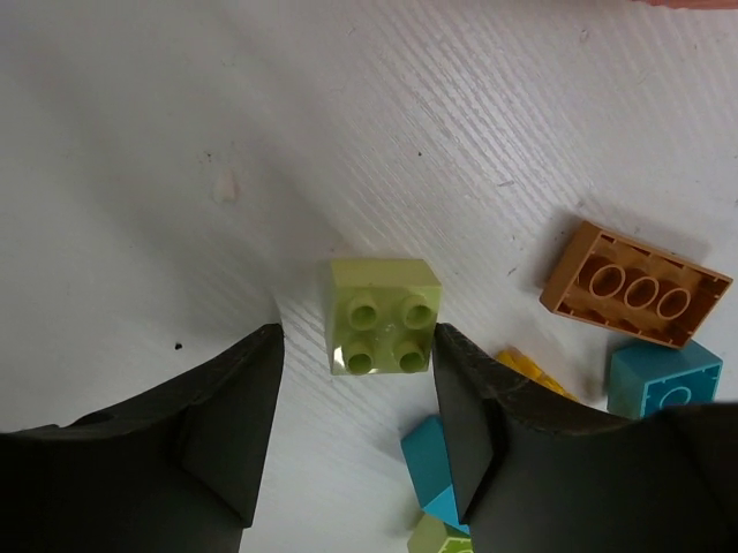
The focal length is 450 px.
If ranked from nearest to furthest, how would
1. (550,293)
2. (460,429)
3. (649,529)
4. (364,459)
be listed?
1. (649,529)
2. (460,429)
3. (550,293)
4. (364,459)

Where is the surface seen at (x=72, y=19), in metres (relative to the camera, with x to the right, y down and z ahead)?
(-0.069, -0.061, 0.103)

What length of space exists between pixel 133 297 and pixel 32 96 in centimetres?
5.8

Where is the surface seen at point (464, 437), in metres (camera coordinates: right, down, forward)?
(0.019, 0.033, 0.095)

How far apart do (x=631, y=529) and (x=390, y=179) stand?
109mm

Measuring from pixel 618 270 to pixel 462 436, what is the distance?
9.1cm

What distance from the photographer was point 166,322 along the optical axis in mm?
141

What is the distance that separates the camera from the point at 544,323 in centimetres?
16.9

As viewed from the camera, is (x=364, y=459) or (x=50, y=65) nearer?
(x=50, y=65)

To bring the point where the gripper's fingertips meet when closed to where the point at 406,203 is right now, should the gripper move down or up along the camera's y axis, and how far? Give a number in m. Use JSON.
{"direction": "up", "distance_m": 0.041}

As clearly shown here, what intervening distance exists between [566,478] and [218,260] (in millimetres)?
112

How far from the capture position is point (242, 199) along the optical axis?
0.129m

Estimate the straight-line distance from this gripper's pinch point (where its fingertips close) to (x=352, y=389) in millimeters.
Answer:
29

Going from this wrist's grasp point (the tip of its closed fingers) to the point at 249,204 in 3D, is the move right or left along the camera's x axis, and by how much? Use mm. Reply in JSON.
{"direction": "left", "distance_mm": 29}

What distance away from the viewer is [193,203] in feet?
0.415

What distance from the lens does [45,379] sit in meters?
0.142

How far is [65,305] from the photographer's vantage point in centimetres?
13.3

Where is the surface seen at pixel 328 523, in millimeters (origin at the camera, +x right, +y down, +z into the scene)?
(-19, 106, 197)

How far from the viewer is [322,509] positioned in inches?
7.59

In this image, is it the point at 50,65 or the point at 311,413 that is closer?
the point at 50,65

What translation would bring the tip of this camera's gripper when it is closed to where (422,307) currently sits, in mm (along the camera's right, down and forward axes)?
(21, -9, -13)

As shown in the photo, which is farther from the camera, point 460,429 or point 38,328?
point 38,328

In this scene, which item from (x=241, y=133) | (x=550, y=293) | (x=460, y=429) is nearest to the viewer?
(x=460, y=429)

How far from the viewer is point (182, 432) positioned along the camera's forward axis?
0.073m

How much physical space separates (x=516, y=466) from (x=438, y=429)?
0.114m

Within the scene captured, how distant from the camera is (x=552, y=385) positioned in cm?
16.8

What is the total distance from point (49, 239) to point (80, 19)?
5.7cm
